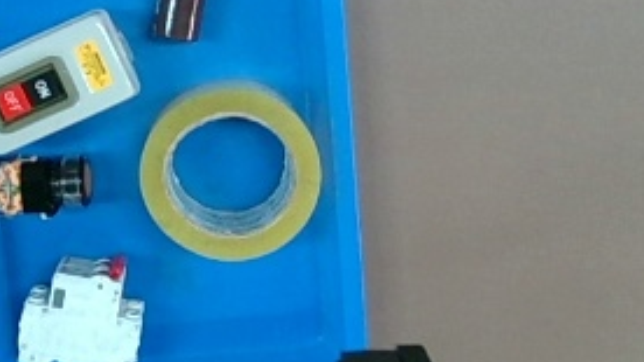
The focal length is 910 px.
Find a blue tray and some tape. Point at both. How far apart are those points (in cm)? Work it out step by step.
Blue tray: pixel (260, 328), depth ~ 62.3 cm
Tape: pixel (227, 234), depth ~ 57.2 cm
Gap across the image ~ 7.9 cm
Depth gap = 62.3 - 57.2 = 5.1 cm
Straight-line distance = sqrt(gap across the image**2 + depth gap**2) = sqrt(7.9**2 + 5.1**2) = 9.4 cm
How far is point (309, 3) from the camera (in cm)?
58.5
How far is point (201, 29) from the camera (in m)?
0.600
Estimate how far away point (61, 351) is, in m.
0.587
